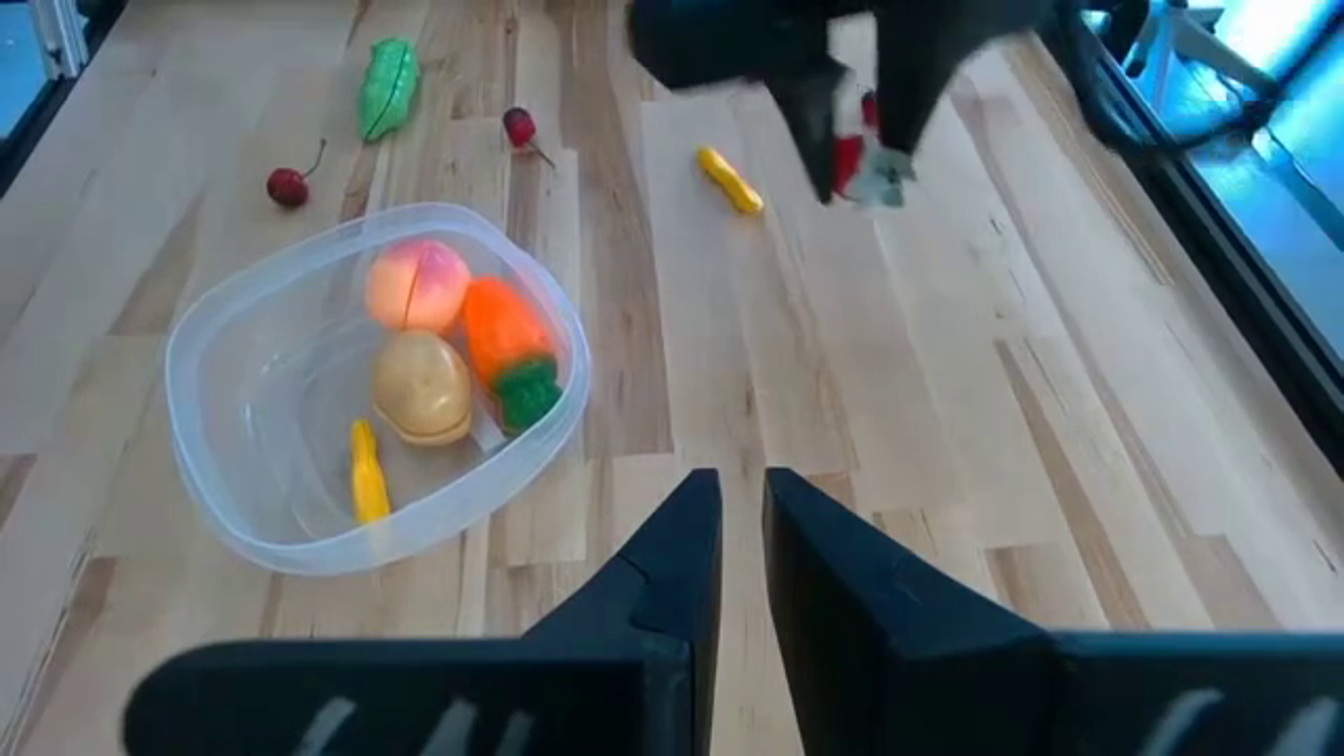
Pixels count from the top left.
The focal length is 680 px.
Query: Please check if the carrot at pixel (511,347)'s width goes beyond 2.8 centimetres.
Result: Yes.
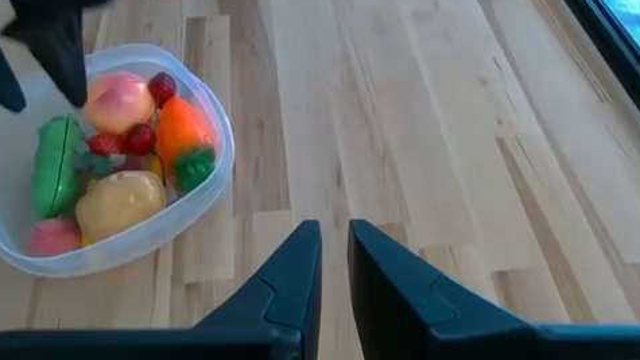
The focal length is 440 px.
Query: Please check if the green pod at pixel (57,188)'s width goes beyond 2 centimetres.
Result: Yes.
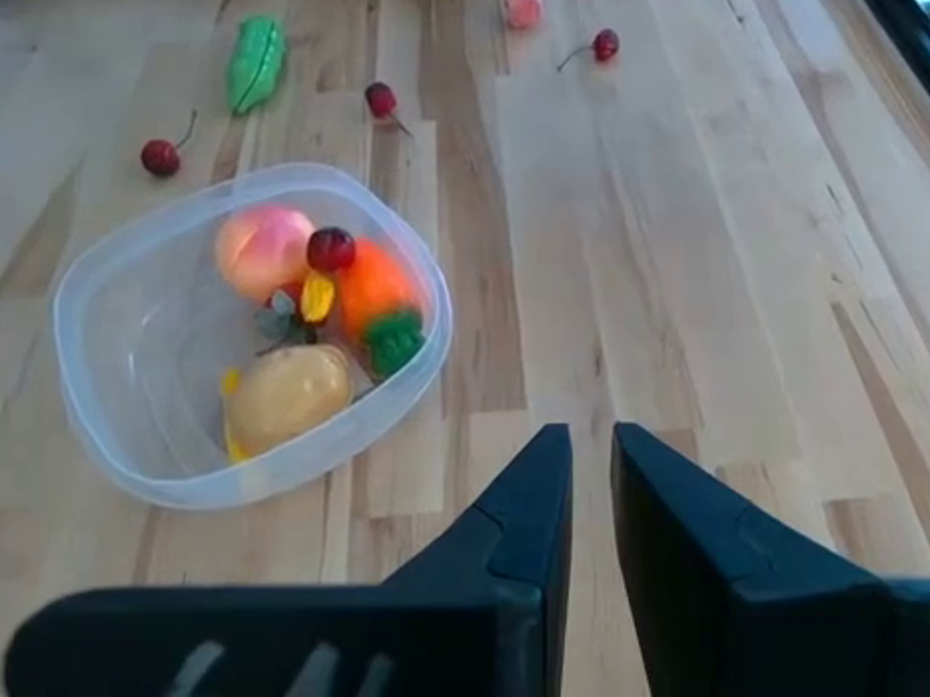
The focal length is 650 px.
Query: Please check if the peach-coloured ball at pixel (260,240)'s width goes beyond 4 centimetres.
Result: Yes.
